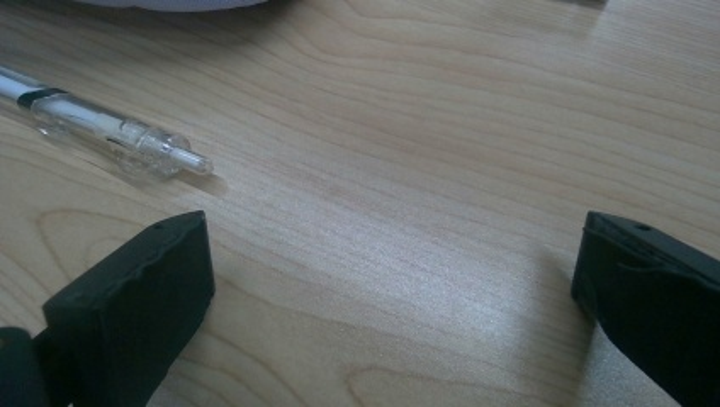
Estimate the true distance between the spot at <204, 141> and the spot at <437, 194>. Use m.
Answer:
0.075 m.
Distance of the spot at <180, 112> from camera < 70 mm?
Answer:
No.
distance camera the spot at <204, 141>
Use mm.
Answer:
117 mm.
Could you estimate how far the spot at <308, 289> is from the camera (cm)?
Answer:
9.6 cm.
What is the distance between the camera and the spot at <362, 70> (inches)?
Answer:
5.2 in.
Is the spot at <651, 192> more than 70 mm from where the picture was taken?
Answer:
Yes.
